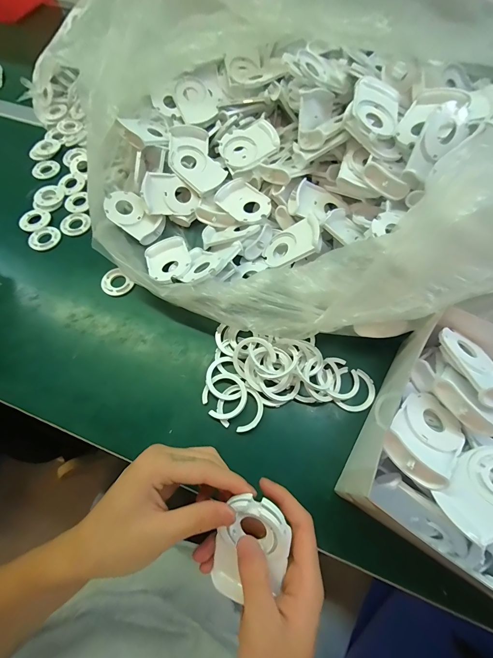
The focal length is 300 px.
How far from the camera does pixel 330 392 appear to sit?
1.098ft

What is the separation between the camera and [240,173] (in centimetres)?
43.8

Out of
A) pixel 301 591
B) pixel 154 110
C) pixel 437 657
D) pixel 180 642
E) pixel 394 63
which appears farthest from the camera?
pixel 437 657

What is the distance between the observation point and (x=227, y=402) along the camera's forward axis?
13.28 inches

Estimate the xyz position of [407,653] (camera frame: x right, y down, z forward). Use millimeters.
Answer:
(327, 661, 605)

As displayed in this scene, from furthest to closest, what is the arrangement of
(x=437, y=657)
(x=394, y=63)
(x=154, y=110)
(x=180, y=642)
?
(x=437, y=657) → (x=154, y=110) → (x=394, y=63) → (x=180, y=642)

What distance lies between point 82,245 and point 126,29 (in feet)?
0.94

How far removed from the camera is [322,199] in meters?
0.40

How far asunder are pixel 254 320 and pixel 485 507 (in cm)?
25.0

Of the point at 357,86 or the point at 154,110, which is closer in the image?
the point at 357,86

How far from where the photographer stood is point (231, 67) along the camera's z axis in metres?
0.50

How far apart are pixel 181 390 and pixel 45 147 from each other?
534mm

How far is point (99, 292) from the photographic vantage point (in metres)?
0.40

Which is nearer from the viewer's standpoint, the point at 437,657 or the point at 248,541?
the point at 248,541

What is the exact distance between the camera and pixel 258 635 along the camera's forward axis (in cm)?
19.4

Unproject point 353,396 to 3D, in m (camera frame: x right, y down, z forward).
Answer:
(0.124, 0.079, 0.346)

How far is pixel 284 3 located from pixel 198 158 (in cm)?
22.7

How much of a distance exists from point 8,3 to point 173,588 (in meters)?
1.34

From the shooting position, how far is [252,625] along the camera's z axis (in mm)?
197

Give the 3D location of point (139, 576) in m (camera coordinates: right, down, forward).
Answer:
(-0.136, 0.315, 0.379)

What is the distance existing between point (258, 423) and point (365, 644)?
2.453 ft

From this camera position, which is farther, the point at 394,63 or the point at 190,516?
the point at 394,63

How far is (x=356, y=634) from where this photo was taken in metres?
0.70
